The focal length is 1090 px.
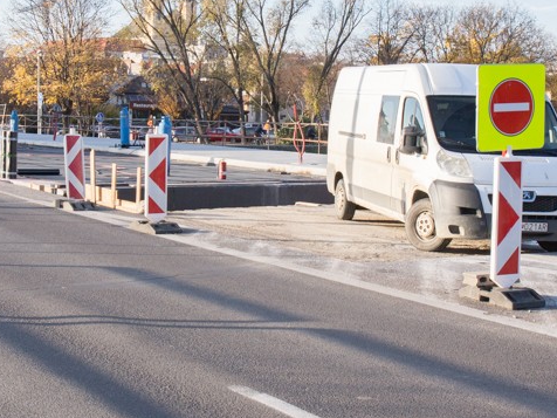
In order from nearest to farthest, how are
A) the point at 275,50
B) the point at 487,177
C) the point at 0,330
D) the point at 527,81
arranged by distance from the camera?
the point at 0,330 → the point at 527,81 → the point at 487,177 → the point at 275,50

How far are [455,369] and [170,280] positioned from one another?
4.06 metres

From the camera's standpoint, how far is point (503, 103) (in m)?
9.97

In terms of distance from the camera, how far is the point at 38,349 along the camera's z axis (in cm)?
754

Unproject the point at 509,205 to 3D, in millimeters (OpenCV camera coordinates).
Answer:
(2123, -35, 10028)

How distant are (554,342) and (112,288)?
13.3 feet

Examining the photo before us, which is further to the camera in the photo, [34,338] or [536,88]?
[536,88]

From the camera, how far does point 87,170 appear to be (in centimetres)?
2100

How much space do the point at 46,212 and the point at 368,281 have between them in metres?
7.43

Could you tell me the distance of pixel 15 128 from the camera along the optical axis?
46996mm

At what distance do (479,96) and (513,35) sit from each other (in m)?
63.2

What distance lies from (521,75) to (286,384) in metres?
4.52

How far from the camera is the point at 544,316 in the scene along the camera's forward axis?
928cm

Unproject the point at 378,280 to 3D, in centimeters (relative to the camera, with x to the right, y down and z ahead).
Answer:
(101, 72, 1101)

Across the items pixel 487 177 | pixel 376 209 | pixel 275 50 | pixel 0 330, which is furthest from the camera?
pixel 275 50

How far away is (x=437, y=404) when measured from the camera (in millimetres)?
6382

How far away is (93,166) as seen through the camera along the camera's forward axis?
17622mm

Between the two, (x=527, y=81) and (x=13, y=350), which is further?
(x=527, y=81)

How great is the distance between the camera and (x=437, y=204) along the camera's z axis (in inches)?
512

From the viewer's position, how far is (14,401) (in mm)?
6218

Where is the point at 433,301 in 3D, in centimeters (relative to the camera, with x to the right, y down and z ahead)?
(140, 83, 989)

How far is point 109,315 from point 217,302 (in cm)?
109

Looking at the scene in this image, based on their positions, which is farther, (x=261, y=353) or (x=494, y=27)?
(x=494, y=27)
